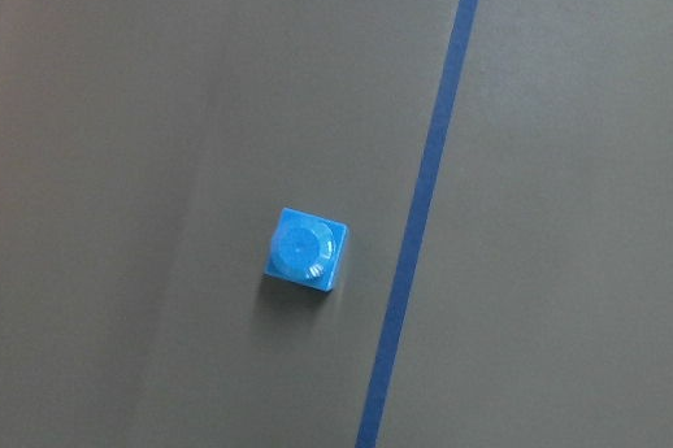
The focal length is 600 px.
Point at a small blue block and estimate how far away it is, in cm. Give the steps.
Position in the image: (307, 242)
Endpoints: (296, 283), (315, 217)
Span in pixels = sqrt((315 - 296)^2 + (283 - 217)^2) = 69 px
Real span ≈ 3.0 cm
Distance = focal length * real span / span in pixels = 600 * 3.0 / 69 = 26.1 cm
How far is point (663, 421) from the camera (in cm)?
30.1
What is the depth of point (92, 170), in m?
0.319
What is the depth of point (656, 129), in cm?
32.3
